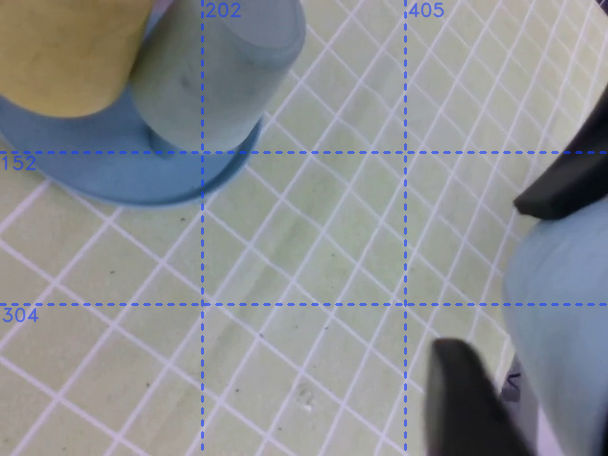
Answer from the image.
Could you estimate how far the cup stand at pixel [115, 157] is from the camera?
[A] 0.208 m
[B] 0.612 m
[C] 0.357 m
[C] 0.357 m
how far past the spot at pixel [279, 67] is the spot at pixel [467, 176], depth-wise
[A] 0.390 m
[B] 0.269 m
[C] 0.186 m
[B] 0.269 m
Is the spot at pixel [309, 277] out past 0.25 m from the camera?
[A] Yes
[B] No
[A] Yes
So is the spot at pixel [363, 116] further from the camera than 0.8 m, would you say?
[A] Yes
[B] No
[B] No
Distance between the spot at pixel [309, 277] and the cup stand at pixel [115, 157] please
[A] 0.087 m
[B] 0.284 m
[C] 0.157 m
[C] 0.157 m
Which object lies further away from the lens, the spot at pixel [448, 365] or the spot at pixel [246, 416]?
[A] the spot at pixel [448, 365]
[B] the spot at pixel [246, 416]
[B] the spot at pixel [246, 416]
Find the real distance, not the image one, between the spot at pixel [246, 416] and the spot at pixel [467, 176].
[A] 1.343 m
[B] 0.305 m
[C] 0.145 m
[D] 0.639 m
[B] 0.305 m
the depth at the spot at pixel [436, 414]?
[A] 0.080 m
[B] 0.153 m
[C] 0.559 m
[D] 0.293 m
[A] 0.080 m
